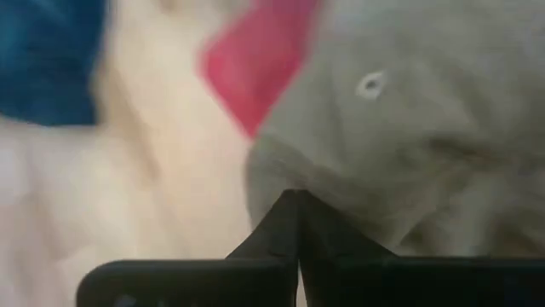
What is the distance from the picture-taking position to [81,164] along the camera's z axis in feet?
0.896

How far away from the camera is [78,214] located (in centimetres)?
26.8

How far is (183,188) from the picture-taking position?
24.7 centimetres

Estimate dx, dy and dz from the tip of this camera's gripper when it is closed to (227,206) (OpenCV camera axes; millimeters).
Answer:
(-46, 25, 128)

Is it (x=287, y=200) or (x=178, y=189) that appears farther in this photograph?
(x=178, y=189)

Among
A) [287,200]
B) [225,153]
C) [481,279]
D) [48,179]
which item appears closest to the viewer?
[481,279]

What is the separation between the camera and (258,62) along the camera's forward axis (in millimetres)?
197

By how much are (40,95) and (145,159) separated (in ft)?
0.343

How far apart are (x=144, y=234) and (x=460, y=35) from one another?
0.870 ft

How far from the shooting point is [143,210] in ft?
0.832

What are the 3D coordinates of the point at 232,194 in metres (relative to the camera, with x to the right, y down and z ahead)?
(-0.031, 0.033, 0.237)

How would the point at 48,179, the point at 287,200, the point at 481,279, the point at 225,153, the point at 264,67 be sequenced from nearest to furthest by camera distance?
the point at 481,279 < the point at 287,200 < the point at 264,67 < the point at 225,153 < the point at 48,179

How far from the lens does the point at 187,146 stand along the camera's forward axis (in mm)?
250

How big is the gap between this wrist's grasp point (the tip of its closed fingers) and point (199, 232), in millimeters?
156

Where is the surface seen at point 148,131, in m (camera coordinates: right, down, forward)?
(-0.114, -0.022, 0.260)

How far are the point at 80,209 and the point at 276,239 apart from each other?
0.277 m

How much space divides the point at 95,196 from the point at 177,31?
0.177 meters

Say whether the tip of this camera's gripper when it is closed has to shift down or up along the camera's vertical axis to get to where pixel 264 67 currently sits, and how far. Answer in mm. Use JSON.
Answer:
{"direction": "up", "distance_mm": 81}

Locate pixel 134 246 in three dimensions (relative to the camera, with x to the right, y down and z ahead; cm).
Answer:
(-12.3, 8.4, 25.2)

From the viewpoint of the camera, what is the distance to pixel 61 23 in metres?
0.260

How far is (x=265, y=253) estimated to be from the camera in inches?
2.35

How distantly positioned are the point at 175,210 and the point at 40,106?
15.0cm

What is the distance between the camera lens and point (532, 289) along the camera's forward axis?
0.118 feet

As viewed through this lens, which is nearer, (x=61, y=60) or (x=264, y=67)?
(x=264, y=67)

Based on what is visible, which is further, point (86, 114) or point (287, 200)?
point (86, 114)

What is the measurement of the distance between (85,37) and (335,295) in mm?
322

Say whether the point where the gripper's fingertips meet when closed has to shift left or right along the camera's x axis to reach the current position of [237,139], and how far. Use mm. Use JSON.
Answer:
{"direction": "left", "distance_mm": 39}
